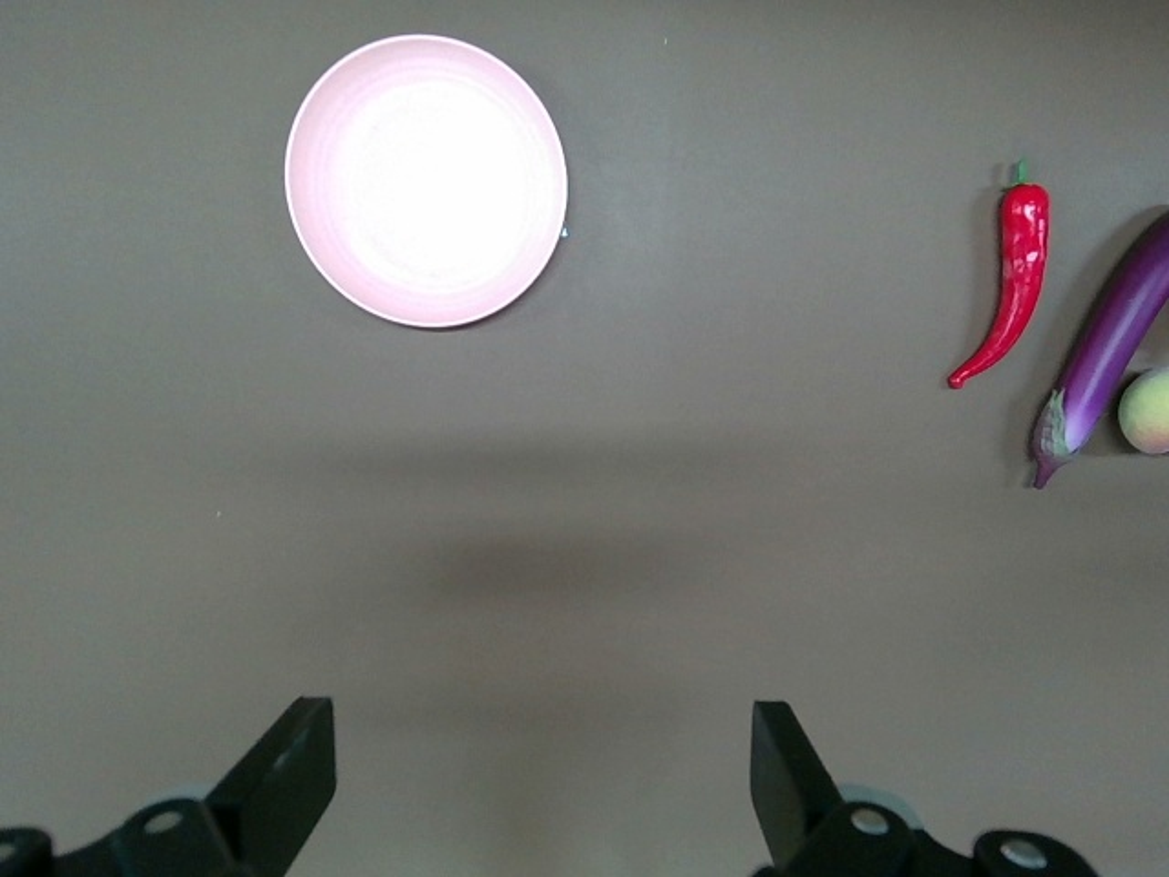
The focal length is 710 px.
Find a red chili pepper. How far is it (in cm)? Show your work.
Location: (1025, 209)
Endpoints: (984, 370), (1039, 186)
Apparent size = √((1039 − 984)² + (370 − 186)²) = 192 px
Real size ≈ 13.9 cm
Distance = focal length × real size ÷ apparent size = 710 × 13.9 ÷ 192 = 51.4 cm
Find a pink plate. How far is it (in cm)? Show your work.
Location: (428, 178)
Endpoints: (285, 180), (565, 180)
Apparent size = 565 − 285 = 280 px
Real size ≈ 19.6 cm
Distance = focal length × real size ÷ apparent size = 710 × 19.6 ÷ 280 = 49.7 cm
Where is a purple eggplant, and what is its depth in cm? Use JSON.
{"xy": [1135, 296], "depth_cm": 53.9}
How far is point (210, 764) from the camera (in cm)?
59.9
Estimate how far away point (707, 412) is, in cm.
56.5
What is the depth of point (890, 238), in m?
0.55
